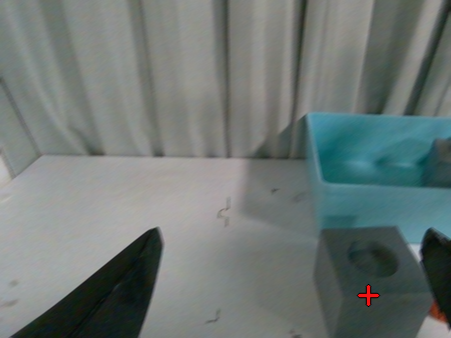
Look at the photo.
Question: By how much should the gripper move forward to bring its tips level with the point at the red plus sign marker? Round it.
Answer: 0.11 m or so.

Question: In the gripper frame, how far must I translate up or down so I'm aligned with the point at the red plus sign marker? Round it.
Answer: 0.18 m down in the wrist view.

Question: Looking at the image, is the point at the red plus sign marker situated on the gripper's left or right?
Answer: Pretty sure it's right.

